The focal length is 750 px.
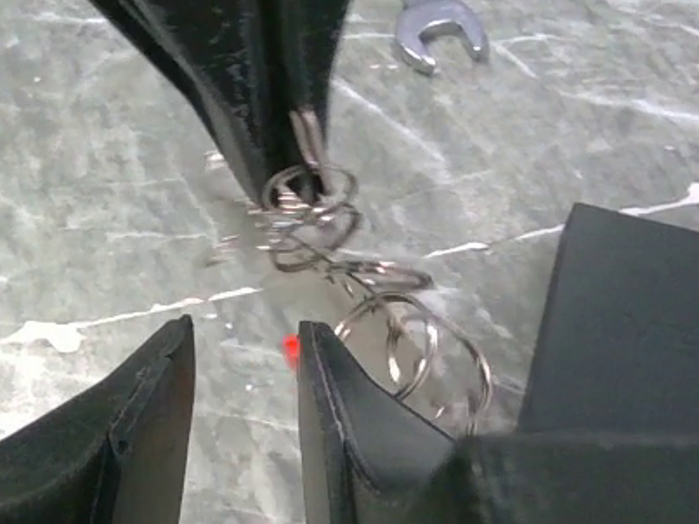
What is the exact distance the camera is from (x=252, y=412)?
304 millimetres

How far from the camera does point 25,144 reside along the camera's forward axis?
36.8 cm

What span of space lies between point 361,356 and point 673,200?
15.7 cm

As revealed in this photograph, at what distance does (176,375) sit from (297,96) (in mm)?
54

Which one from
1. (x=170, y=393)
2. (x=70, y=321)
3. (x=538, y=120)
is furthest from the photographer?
(x=538, y=120)

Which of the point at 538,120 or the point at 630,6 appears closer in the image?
the point at 538,120

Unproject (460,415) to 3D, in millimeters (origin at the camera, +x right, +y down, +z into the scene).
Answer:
(43, 60, 303)

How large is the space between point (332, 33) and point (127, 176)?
0.824 ft

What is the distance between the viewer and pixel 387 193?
1.151 ft

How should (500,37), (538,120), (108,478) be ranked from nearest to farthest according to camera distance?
(108,478) → (538,120) → (500,37)

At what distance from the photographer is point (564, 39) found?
392 millimetres

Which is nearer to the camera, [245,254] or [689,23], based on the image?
[245,254]

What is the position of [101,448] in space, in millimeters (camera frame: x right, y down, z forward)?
(-28, 21, 82)

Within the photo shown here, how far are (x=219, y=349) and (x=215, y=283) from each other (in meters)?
0.031

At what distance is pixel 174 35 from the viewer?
109mm

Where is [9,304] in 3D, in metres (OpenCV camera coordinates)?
(-0.154, 0.019, 0.328)

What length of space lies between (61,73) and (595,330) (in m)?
0.293

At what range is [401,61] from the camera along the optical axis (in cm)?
38.7

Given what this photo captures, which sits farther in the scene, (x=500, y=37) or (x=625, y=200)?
(x=500, y=37)

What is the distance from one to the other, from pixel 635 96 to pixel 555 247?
3.72 inches

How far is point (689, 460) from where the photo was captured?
3.6 centimetres

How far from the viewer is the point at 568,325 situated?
0.294 metres

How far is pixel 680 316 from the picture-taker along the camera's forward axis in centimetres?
29.5
